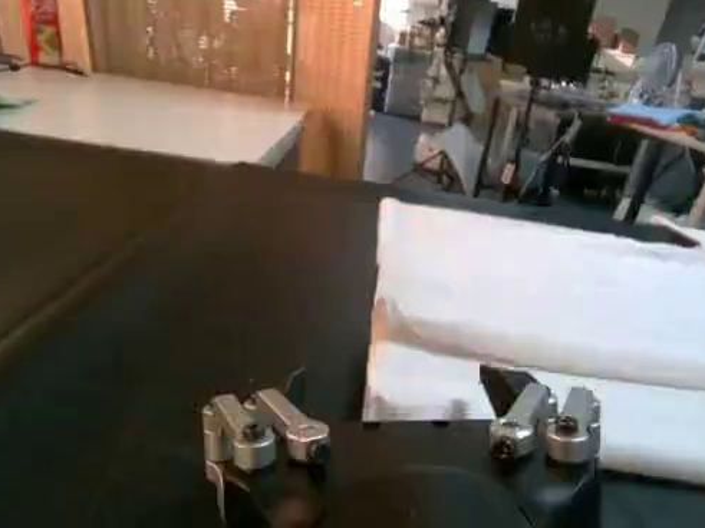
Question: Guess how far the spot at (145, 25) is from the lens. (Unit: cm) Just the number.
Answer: 126.7

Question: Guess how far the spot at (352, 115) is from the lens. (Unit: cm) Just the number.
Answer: 104.0

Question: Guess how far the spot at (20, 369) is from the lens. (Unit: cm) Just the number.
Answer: 24.5

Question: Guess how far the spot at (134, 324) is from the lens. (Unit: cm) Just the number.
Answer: 28.7

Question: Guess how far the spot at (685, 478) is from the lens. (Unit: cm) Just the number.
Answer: 21.5

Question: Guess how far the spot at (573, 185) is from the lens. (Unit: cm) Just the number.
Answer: 394.2

